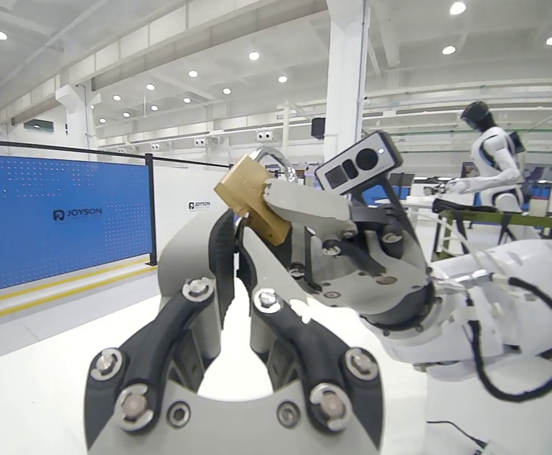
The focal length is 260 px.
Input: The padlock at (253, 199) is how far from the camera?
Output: 5.2 inches
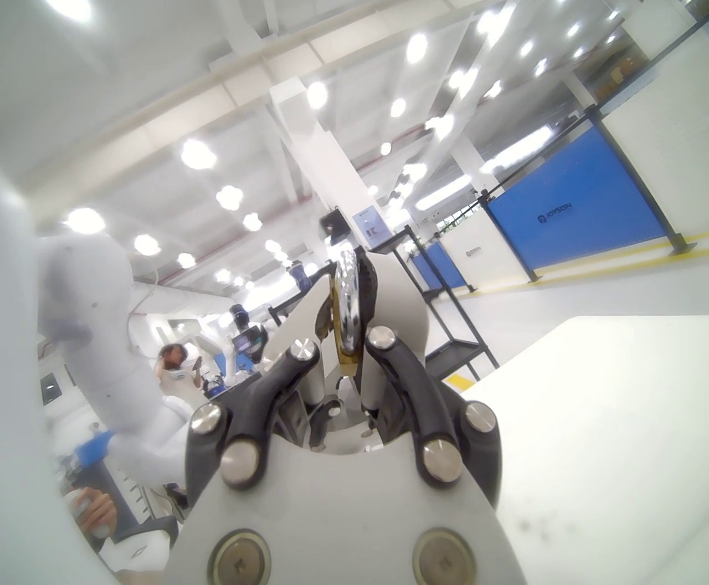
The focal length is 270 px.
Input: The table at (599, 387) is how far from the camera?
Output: 14.8 inches
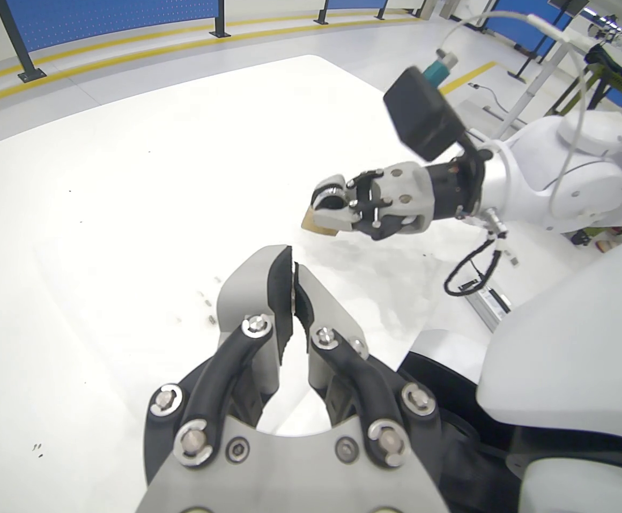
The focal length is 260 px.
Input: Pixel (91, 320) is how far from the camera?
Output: 9.0 inches
